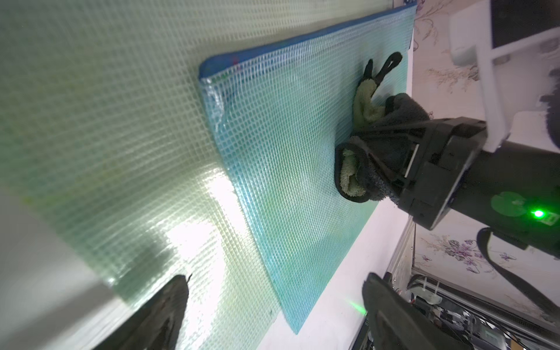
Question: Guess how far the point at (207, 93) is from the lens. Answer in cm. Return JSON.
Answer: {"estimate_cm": 9.5}

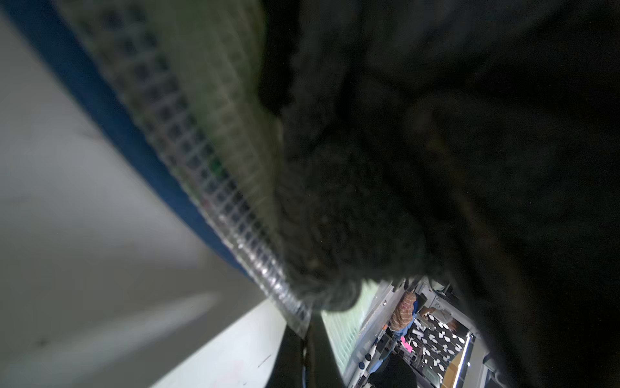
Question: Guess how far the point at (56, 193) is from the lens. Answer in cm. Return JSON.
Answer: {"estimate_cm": 3.5}

